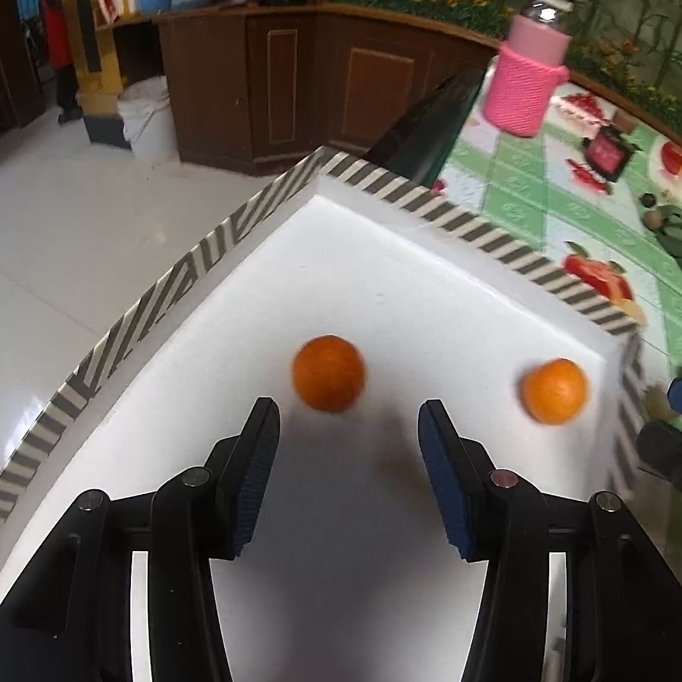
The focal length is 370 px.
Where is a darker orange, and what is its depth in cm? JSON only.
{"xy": [329, 372], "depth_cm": 14.2}
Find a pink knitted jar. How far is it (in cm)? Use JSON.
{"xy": [528, 85], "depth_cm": 30.6}
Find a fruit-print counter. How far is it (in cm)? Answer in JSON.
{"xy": [548, 184], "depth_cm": 31.4}
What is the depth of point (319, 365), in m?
0.142
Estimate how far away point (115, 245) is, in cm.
118.3
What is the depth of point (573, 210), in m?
0.294
